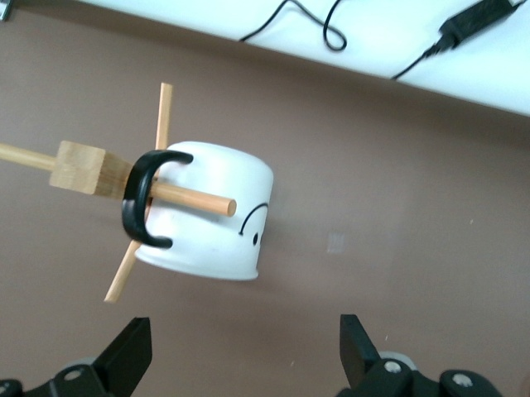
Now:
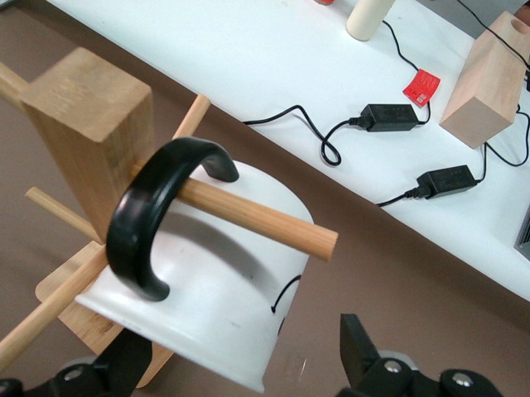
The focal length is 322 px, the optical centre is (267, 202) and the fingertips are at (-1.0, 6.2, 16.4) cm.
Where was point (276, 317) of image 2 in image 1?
[246, 236]
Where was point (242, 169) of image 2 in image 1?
[197, 151]
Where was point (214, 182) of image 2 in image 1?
[180, 166]
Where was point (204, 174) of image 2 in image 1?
[173, 163]
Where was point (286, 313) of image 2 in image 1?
[257, 230]
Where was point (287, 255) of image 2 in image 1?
[246, 194]
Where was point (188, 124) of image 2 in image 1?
[162, 115]
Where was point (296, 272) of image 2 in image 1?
[257, 202]
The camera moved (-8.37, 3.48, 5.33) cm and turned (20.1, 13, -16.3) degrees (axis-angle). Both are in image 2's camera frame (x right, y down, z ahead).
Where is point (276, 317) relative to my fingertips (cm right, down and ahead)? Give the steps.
Same point in image 1: (246, 236)
Lens distortion: small
Corrected for the turn = (246, 236) rotated by (-20.1, -13, 16.3) degrees = (136, 343)
Parallax in x = 136 - 276 = -140 px
Pixels from centre = 136 - 267 = -131 px
Depth = (focal length * move right - pixels from centre * move ahead) / parallax = (322 * (-8.37) - (-131) * 5.33) / (-140) = (-2695.14 - (-698.23)) / (-140) = -1996.91 / (-140) = 14.3 cm
Right of the camera = (x - centre x) * depth / focal length = (276 - 267) * 14.3 / 322 = 0.4 cm
Down from the camera = (y - centre y) * depth / focal length = (317 - 202) * 14.3 / 322 = 5.1 cm
Offset = (right, down, depth) - fingertips = (0.4, 5.1, 14.3) - (-1.0, 6.2, 16.4) = (1.4, -1.1, -2.1) cm
Between the fingers? maybe
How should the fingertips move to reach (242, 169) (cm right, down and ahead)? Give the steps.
Same point in image 1: (197, 151)
Lens distortion: small
Corrected for the turn = (197, 151) rotated by (-20.1, -13, 16.3) degrees = (118, 234)
Parallax in x = 118 - 242 = -124 px
Pixels from centre = 118 - 267 = -149 px
Depth = (focal length * move right - pixels from centre * move ahead) / parallax = (322 * (-8.37) - (-149) * 5.33) / (-124) = (-2695.14 - (-794.17)) / (-124) = -1900.97 / (-124) = 15.3 cm
Right of the camera = (x - centre x) * depth / focal length = (242 - 267) * 15.3 / 322 = -1.2 cm
Down from the camera = (y - centre y) * depth / focal length = (169 - 202) * 15.3 / 322 = -1.6 cm
Offset = (right, down, depth) - fingertips = (-1.2, -1.6, 15.3) - (-1.0, 6.2, 16.4) = (-0.2, -7.8, -1.1) cm
Between the fingers? no
